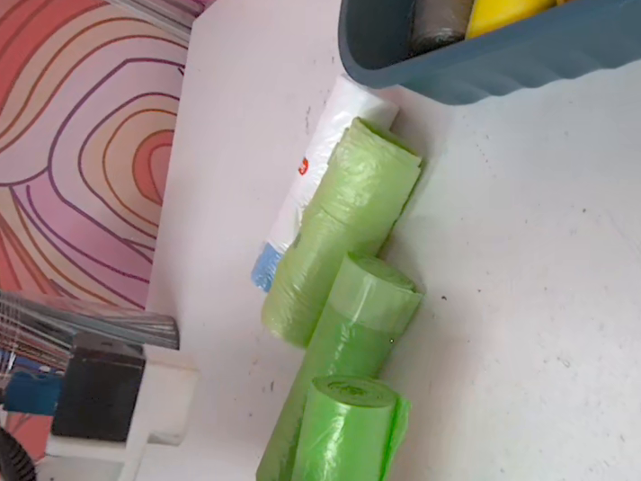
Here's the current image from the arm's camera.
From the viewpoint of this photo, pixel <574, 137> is twenty-eight centimetres away.
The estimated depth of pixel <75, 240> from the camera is seventy-seven centimetres.
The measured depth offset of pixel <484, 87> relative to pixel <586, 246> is four centimetres.
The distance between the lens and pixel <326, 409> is twenty-eight centimetres.
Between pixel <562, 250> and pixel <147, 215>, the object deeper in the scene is pixel <147, 215>.
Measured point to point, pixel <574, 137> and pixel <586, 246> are five centimetres apart.
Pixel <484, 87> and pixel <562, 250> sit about nine centimetres from each other.
